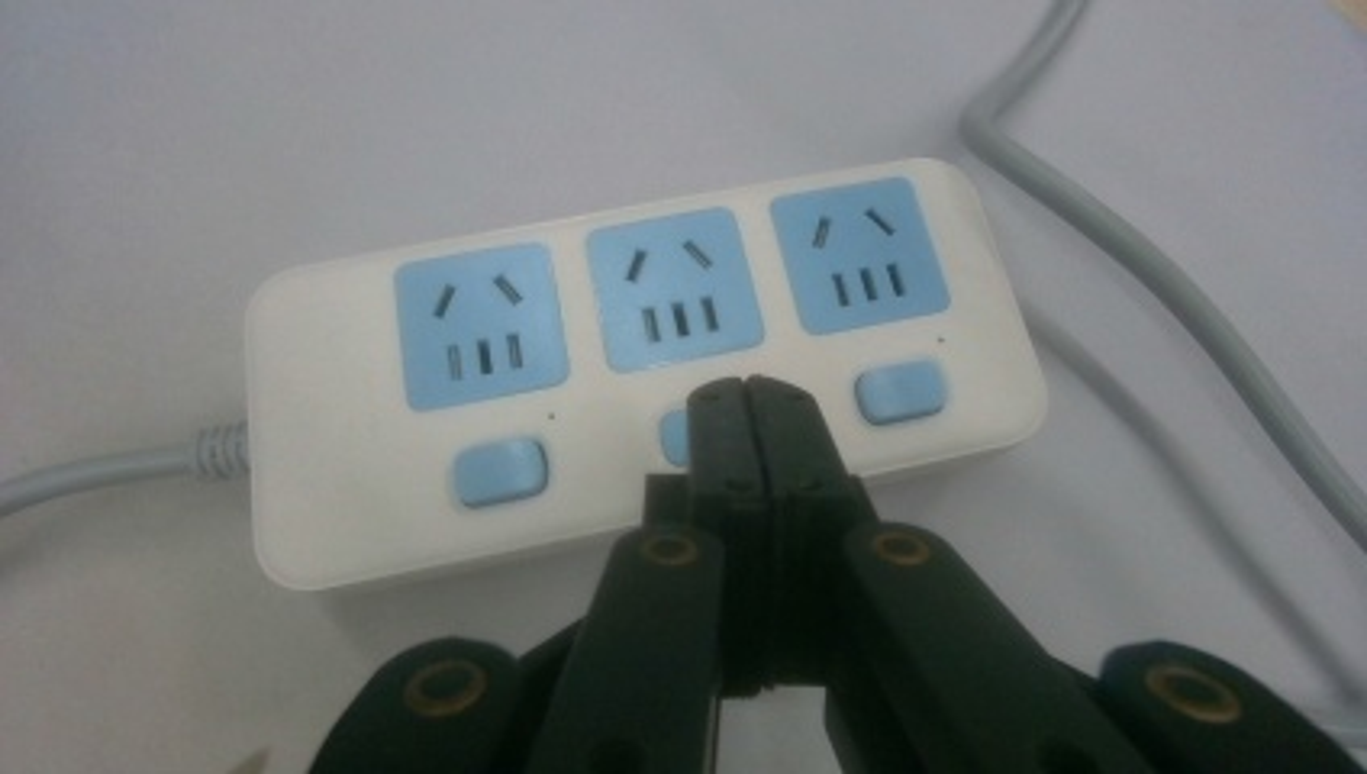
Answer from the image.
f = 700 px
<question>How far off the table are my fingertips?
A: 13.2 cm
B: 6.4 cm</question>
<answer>B</answer>
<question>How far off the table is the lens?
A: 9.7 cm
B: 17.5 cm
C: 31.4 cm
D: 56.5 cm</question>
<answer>B</answer>
